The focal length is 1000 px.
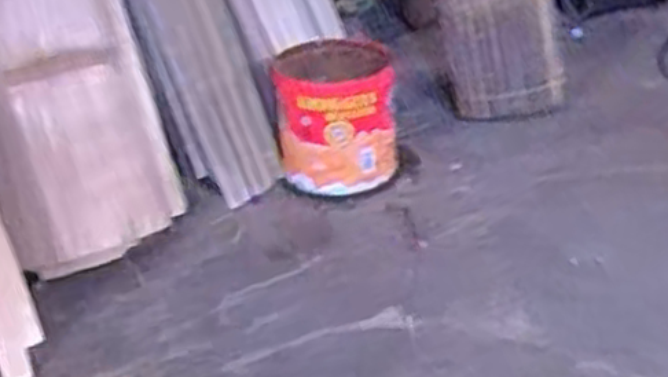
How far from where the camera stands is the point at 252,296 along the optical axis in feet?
3.677

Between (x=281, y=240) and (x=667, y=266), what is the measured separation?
0.461 metres

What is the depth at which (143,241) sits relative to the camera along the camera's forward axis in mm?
1207

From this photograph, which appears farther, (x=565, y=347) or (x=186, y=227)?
(x=186, y=227)

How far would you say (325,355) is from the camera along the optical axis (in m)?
1.013

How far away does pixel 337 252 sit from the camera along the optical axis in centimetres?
118.8

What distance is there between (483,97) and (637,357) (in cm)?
52.5

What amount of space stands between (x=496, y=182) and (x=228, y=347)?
453 mm

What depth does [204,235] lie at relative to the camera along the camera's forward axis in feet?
4.053

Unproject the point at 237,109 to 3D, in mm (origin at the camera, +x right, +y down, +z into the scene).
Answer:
(-131, -107, 1379)

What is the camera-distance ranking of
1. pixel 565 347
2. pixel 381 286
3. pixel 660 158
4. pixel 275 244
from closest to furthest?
1. pixel 565 347
2. pixel 381 286
3. pixel 275 244
4. pixel 660 158

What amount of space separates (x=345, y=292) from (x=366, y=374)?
0.438 ft

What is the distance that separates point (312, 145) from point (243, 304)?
0.256m

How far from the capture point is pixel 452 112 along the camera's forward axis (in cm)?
141.4

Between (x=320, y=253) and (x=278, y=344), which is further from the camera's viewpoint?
(x=320, y=253)

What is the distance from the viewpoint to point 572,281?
1.106 m

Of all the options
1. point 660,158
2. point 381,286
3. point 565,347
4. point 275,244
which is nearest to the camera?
point 565,347

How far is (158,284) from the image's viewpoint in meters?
1.141

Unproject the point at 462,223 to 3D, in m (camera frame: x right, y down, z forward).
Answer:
(0.158, 0.043, 1.219)

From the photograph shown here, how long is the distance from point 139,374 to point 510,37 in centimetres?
67.3

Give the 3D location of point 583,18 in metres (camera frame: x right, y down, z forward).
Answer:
(0.449, -0.306, 1.782)

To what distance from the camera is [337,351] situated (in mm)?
1016

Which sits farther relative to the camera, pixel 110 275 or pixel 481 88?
pixel 481 88
